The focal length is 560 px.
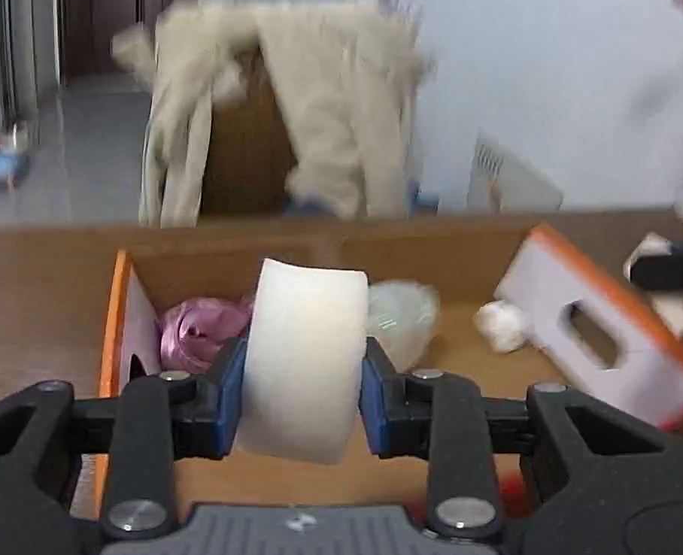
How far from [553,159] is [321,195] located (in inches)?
21.94

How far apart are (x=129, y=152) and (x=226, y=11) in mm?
2108

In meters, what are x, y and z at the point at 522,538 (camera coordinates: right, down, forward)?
(0.021, 0.031, 0.059)

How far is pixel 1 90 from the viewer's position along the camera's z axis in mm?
2825

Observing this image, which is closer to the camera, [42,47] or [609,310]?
[609,310]

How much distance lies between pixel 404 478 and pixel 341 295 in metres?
0.203

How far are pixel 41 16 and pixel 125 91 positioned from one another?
916mm

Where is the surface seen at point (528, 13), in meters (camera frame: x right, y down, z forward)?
(0.468, -0.628, 1.210)

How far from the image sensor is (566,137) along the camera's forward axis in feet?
3.745

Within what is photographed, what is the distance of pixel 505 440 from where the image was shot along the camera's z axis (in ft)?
0.321

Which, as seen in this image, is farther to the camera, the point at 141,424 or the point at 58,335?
the point at 58,335

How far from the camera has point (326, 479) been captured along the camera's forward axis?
0.989 feet

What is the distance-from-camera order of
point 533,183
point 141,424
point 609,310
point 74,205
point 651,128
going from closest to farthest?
point 141,424, point 609,310, point 651,128, point 533,183, point 74,205

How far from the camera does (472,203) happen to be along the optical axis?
1564mm

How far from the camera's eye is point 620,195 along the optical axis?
994 mm

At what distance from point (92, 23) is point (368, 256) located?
4452 millimetres

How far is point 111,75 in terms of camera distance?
13.328 feet

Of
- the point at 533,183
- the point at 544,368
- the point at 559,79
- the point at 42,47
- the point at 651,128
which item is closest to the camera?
the point at 544,368

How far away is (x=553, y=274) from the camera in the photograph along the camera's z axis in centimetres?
41.9

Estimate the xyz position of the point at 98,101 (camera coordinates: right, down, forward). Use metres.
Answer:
(-1.760, -1.252, 3.656)

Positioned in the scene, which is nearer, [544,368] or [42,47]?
[544,368]

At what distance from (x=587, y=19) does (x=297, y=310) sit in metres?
1.146

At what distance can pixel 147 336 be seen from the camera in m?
0.344
